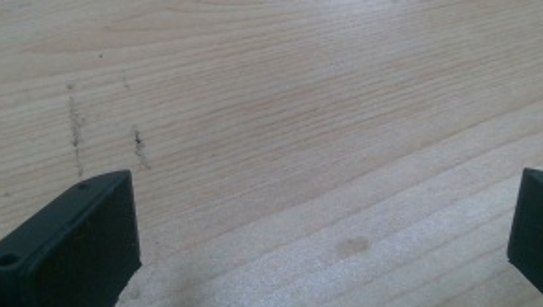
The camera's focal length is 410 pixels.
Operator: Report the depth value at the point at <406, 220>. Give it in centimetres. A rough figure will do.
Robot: approx. 12 centimetres
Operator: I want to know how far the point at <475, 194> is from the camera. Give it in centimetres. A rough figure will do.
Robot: approx. 13 centimetres
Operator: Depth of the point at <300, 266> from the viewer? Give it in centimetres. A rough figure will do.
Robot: approx. 12 centimetres
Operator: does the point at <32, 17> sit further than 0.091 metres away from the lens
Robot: yes
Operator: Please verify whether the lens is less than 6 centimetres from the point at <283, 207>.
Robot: no
